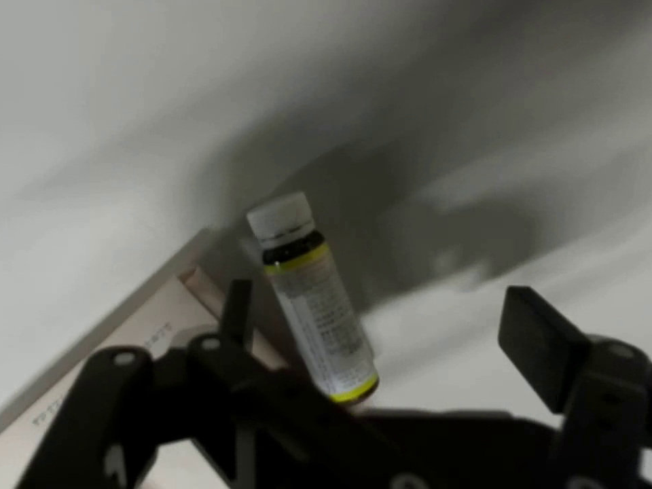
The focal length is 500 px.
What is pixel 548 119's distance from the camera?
0.624ft

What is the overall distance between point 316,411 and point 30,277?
0.495 feet

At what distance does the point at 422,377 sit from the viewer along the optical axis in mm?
208

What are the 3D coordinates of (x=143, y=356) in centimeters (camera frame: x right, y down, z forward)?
(-4.0, 2.5, 10.7)

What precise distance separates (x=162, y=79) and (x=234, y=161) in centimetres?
3.8

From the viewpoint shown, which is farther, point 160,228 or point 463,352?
point 463,352

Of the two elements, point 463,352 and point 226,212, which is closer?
point 226,212

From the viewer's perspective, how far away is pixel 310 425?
0.084 meters

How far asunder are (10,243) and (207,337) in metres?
0.117

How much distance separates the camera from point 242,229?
189mm

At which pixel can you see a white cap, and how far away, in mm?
[281, 219], 165 mm

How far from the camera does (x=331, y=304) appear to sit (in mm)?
170

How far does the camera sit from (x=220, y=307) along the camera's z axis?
0.638ft

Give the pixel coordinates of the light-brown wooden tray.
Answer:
(51,391)

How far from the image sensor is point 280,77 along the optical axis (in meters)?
0.179

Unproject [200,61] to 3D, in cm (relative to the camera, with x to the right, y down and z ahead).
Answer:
(-4.5, -6.5, 17.5)

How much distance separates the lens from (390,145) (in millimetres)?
187

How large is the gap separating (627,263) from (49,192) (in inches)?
8.81
